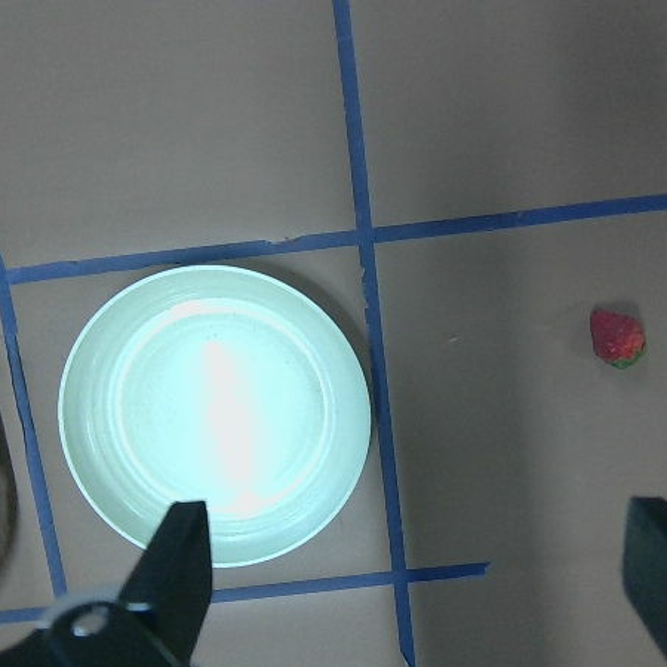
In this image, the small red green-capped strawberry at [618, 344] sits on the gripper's right.
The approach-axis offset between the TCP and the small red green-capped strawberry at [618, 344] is 10.8 inches.
